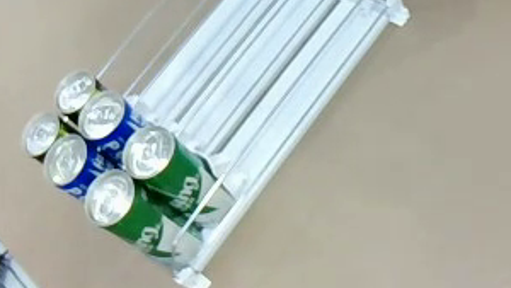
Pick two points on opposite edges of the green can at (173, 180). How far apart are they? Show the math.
True size ≈ 4.9 cm
Opposite edges: (160, 196), (195, 154)
Size in the image = √((195 - 160)² + (196 - 154)²) = 55 px
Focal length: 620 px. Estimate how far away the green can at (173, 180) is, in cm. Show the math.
Depth = focal length × true size / size in the image = 620 × 4.9 / 55 = 55.2 cm
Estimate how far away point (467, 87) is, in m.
0.63
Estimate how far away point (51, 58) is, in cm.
83.0
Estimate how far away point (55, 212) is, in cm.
69.9
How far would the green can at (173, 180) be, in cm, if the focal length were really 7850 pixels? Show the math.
Depth = focal length × true size / size in the image = 7850 × 4.9 / 55 = 699.4 cm
